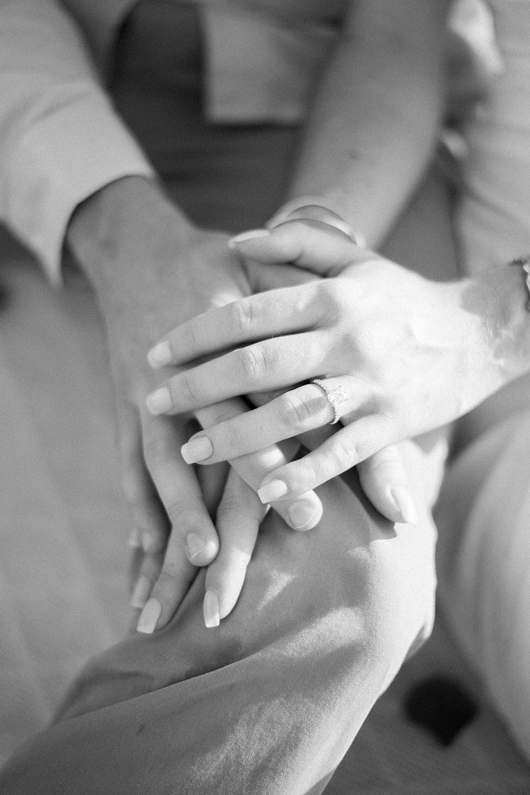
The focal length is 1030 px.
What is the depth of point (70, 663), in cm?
65.9
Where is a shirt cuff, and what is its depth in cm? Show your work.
Position in the image: (66, 169)
Edges: (24, 242), (107, 98)
Size in the image = sqrt((107 - 24)^2 + (242 - 98)^2) = 166 px
True size ≈ 11.5 cm
Distance = focal length * true size / size in the image = 1030 * 11.5 / 166 = 71.4 cm
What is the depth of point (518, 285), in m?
0.64
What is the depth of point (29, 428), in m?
0.76
